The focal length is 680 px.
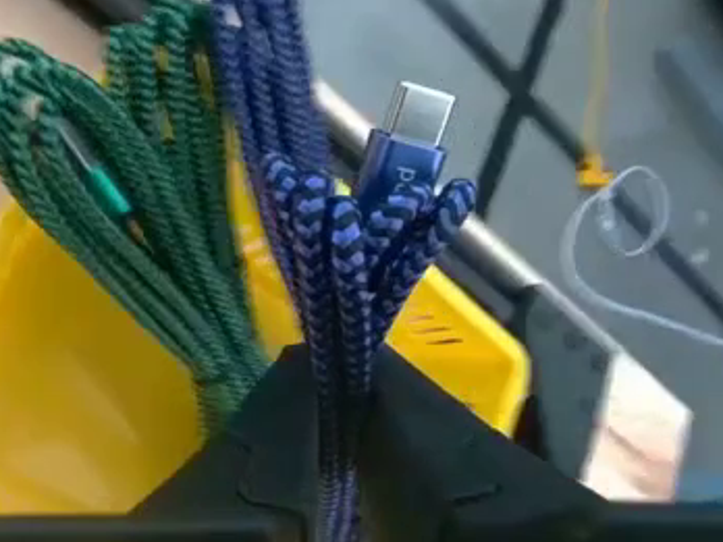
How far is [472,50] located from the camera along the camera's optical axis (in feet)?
5.29

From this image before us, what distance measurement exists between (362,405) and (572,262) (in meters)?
1.80

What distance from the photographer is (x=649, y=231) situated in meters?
2.05

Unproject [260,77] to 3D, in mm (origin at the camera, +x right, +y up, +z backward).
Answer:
(-18, 35, -120)

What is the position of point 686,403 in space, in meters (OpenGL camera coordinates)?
(0.944, -0.390, -2.125)

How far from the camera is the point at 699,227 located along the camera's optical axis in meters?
2.23

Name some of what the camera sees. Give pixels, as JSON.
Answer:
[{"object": "coiled blue braided cable", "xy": [287, 127]}, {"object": "green braided cable", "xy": [111, 192]}]

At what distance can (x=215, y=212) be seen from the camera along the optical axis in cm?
14.1

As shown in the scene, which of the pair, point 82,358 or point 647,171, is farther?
point 647,171

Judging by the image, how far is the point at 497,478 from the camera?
67mm

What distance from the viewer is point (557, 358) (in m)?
0.29

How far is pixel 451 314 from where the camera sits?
204 millimetres

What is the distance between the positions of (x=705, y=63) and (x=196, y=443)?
2499 millimetres

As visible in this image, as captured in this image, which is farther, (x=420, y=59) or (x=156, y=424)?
(x=420, y=59)

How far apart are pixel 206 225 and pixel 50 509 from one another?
0.314 ft

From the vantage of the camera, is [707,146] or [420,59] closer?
[420,59]

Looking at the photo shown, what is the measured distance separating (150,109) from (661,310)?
2.14 m

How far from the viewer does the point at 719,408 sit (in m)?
2.24
